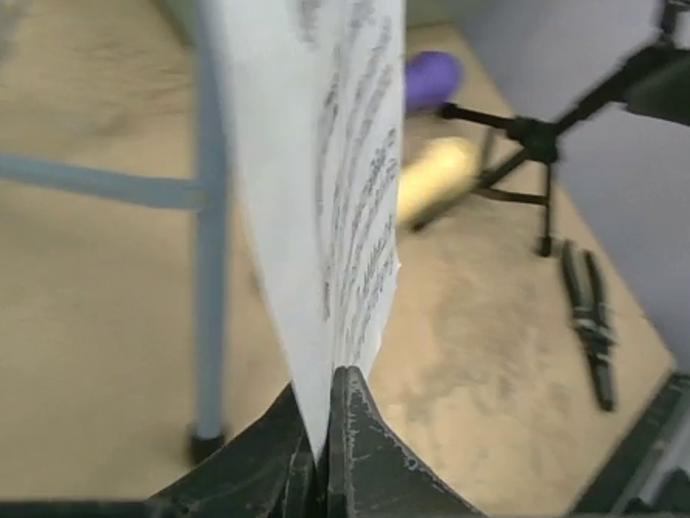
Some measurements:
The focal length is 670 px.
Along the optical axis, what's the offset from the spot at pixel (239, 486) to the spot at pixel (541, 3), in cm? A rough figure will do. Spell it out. sixty-five centimetres
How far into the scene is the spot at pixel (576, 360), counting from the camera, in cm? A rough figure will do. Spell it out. fifty-six centimetres
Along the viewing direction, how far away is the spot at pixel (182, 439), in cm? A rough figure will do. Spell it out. thirty-two centimetres
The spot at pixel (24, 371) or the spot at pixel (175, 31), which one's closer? the spot at pixel (24, 371)
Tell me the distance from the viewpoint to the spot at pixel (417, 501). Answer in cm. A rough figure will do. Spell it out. seven centimetres
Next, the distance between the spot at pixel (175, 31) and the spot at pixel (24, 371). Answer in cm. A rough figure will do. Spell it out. twenty-six centimetres
